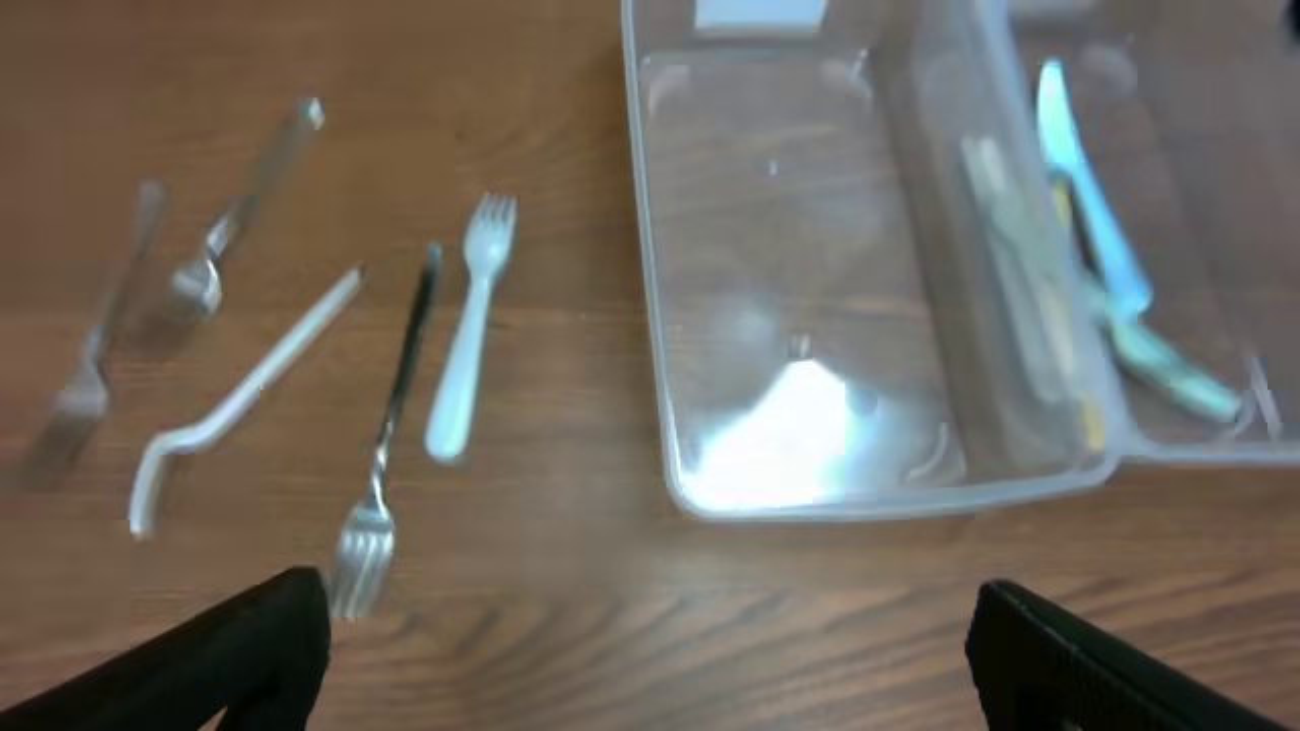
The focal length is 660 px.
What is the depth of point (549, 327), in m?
0.370
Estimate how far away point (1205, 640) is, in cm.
33.4
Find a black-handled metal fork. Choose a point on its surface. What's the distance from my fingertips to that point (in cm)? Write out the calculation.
Where the fingertips would meet: at (645, 601), depth ~ 9.5 cm
Black-handled metal fork: at (391, 437), depth ~ 34.6 cm
Ahead = object depth - fingertip depth = 34.6 - 9.5 = 25.1 cm
Right of the fingertips ~ -13.6 cm
Down from the fingertips ~ 0.3 cm
Distance = sqrt(ahead**2 + right**2 + down**2) = sqrt(25.1**2 + (-13.6)**2 + 0.3**2) = 28.5 cm
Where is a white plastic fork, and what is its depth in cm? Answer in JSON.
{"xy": [466, 327], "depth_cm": 36.5}
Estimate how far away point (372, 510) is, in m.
0.333
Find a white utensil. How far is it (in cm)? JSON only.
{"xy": [240, 396], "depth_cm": 34.7}
